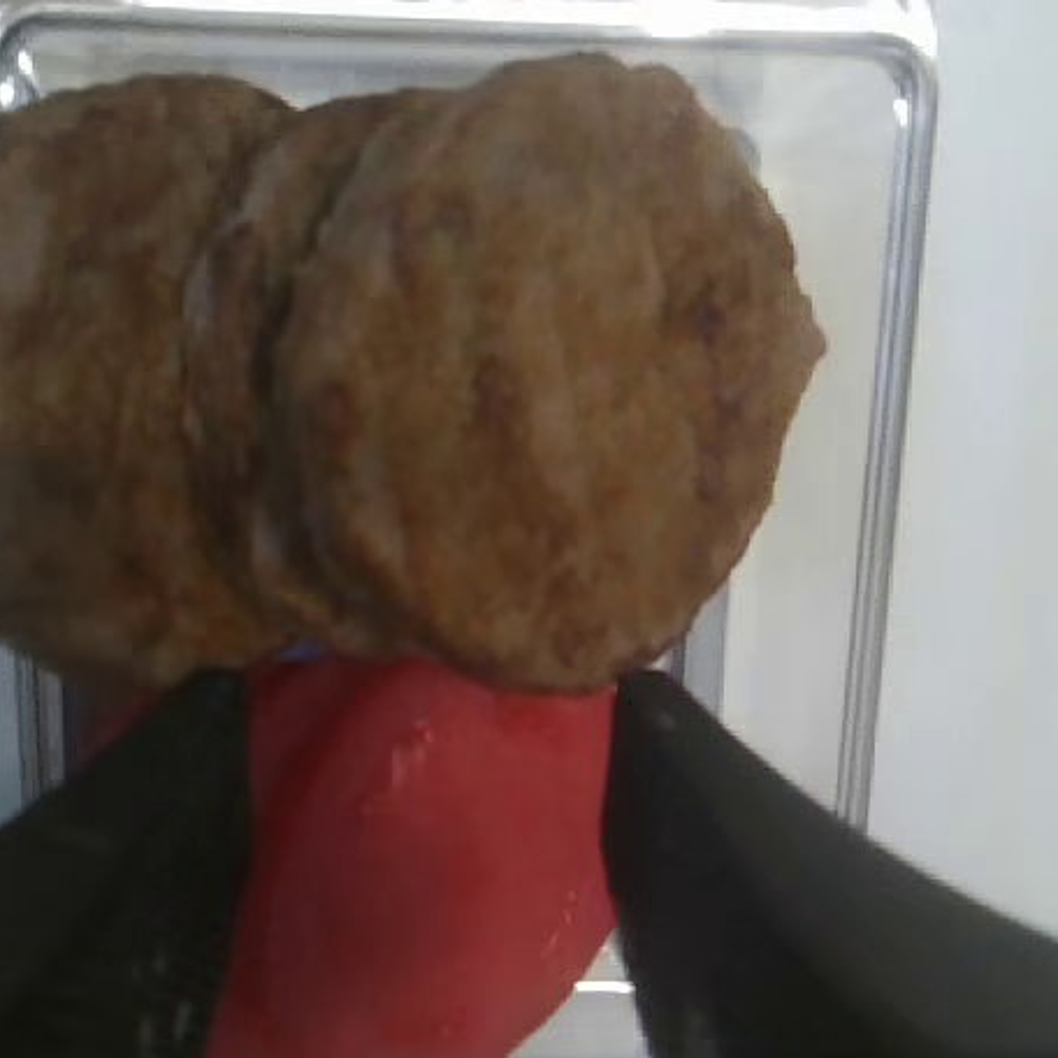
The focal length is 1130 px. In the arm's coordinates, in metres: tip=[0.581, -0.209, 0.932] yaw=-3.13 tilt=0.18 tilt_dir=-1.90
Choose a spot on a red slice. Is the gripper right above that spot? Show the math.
Red slice: at (432, 915)
Going straight down, the gripper lands at: (416, 656)
Error right in the picture ~ 0.005 m
Error up in the picture ~ -0.058 m
Picture right, in the arm's axes = (cos(yaw), sin(yaw)) = (cos(-3.13), sin(-3.13)) = (-1.000, -0.012)
Picture up, in the arm's axes = (-sin(yaw), cos(yaw)) = (0.012, -1.000)
Move = error right * picture right + error up * picture up = 0.005 * (-1.000, -0.012) + (-0.058) * (0.012, -1.000) = (-0.006, 0.058) m
Target = tip + move = (0.581, -0.209) + (-0.006, 0.058) = (0.575, -0.151) m
Distance to move = sqrt((-0.006)**2 + 0.058**2) = 0.058 m
Lined up (within 0.02 m)? 0.058 >= 0.02, so no
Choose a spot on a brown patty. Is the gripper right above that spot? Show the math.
Brown patty: at (70, 219)
Going straight down, the gripper lands at: (416, 656)
Error right in the picture ~ -0.043 m
Error up in the picture ~ 0.057 m
Picture right, in the arm's axes = (cos(yaw), sin(yaw)) = (cos(-3.13), sin(-3.13)) = (-1.000, -0.012)
Picture up, in the arm's axes = (-sin(yaw), cos(yaw)) = (0.012, -1.000)
Move = error right * picture right + error up * picture up = -0.043 * (-1.000, -0.012) + 0.057 * (0.012, -1.000) = (0.044, -0.056) m
Target = tip + move = (0.581, -0.209) + (0.044, -0.056) = (0.625, -0.265) m
Distance to move = sqrt(0.044**2 + (-0.056)**2) = 0.071 m
Lined up (within 0.02 m)? 0.071 >= 0.02, so no
